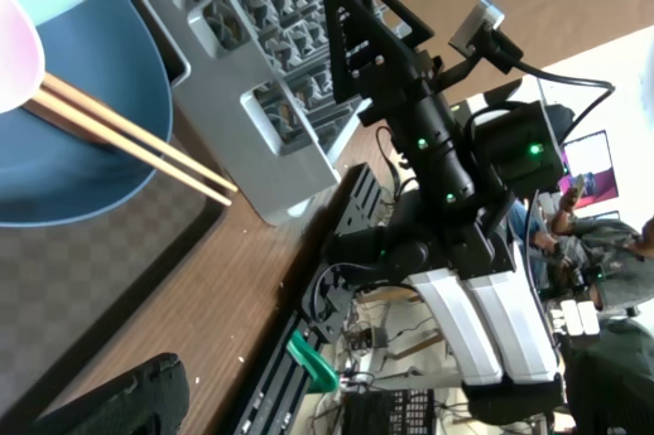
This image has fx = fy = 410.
Input: With respect to the gripper, is the blue plate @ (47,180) located on the left or on the right? Answer in a sentence.
Output: For alignment with the blue plate, the direction of travel is left.
Input: Along the approach direction, how far must the gripper still advance to reach the blue plate? Answer in a sentence.
Output: The remaining forward travel before the fingers are even with the blue plate is 16.6 centimetres.
